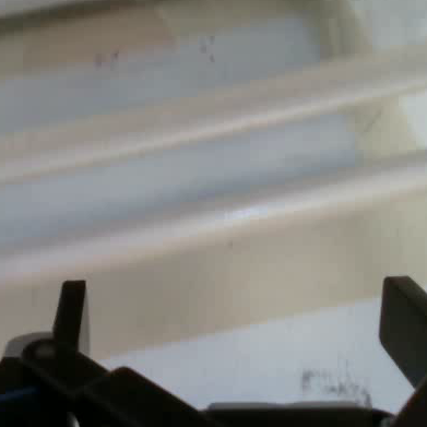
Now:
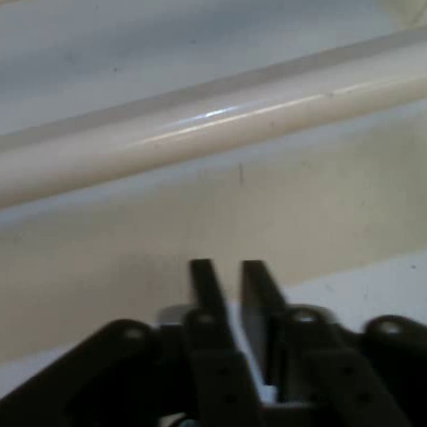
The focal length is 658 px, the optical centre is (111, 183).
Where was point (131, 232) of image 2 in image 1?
[150, 281]
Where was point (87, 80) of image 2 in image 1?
[121, 164]
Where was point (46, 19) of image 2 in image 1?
[90, 113]
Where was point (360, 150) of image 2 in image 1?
[318, 227]
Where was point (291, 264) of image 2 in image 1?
[263, 310]
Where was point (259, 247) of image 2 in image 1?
[241, 297]
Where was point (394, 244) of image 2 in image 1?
[337, 298]
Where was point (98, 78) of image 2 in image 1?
[129, 162]
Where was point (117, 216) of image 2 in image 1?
[141, 270]
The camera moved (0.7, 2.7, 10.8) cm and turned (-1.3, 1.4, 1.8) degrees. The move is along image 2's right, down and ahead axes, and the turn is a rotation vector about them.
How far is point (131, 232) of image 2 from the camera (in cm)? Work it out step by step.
In image 1: (150, 281)
Lens distortion: small
With the camera's turn undone = (150, 281) rotated by (1.3, -1.4, -1.8) degrees = (137, 265)
Disparity in y = 265 − 232 = 33 px
Pixels from centre = 265 − 183 = 82 px
Depth = (focal length × move down − pixels from centre × move ahead) ÷ disparity = (658 × 2.7 − 82 × 10.8) ÷ 33 = (1776.6 − 885.6) ÷ 33 = 891 ÷ 33 = 27.0 cm
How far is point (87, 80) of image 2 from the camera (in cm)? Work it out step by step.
In image 1: (121, 164)
Lens distortion: small
With the camera's turn undone = (121, 164) rotated by (1.3, -1.4, -1.8) degrees = (104, 149)
Disparity in y = 149 − 80 = 69 px
Pixels from centre = 149 − 183 = -34 px
Depth = (focal length × move down − pixels from centre × move ahead) ÷ disparity = (658 × 2.7 − (-34) × 10.8) ÷ 69 = (1776.6 − (-367.2)) ÷ 69 = 2143.8 ÷ 69 = 31.1 cm
